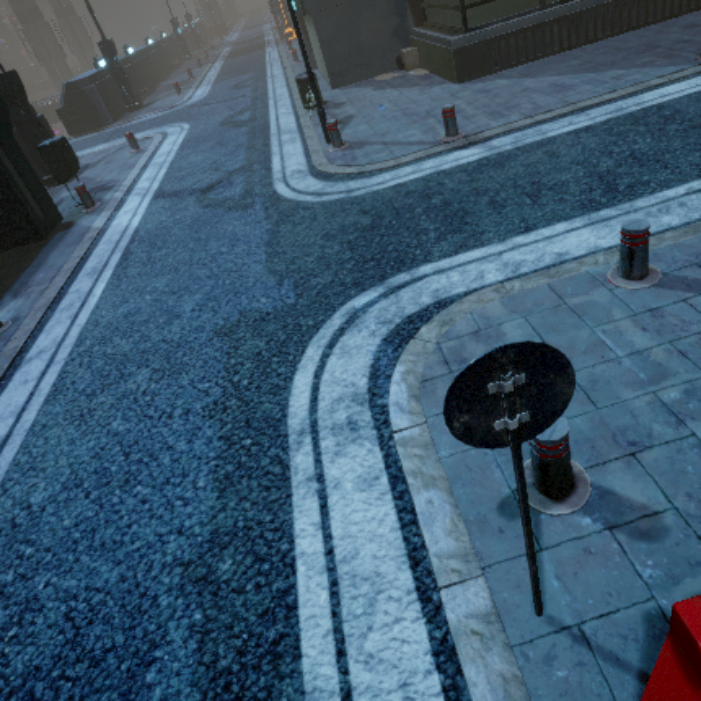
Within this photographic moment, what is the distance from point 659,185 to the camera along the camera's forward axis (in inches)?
238

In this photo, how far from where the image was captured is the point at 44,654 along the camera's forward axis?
362cm

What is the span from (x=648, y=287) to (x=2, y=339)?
8.13m

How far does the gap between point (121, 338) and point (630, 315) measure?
571 centimetres

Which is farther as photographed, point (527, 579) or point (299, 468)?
point (299, 468)

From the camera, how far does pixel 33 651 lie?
12.0 ft

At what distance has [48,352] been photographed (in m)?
6.83

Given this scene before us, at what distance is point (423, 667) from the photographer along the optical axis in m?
2.97

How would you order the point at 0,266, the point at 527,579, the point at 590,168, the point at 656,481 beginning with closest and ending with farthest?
the point at 527,579, the point at 656,481, the point at 590,168, the point at 0,266

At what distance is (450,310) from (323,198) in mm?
4266

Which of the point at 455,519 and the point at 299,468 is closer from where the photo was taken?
the point at 455,519

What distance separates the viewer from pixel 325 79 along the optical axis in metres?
17.1

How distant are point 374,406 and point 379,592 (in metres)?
1.57

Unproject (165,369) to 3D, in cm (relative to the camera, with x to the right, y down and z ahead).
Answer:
(-202, 17, 581)

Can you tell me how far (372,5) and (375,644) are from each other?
16082 mm

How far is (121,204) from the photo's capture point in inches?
453

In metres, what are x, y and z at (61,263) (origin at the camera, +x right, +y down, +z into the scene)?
(-5.21, -1.61, 9.39)

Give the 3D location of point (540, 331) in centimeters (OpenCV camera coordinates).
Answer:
(168, -19, 458)

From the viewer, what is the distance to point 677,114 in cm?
748

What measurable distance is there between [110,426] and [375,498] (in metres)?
2.93

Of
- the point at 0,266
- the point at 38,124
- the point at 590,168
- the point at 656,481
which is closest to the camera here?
the point at 656,481

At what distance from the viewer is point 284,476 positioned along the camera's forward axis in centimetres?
419

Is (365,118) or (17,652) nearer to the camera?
(17,652)
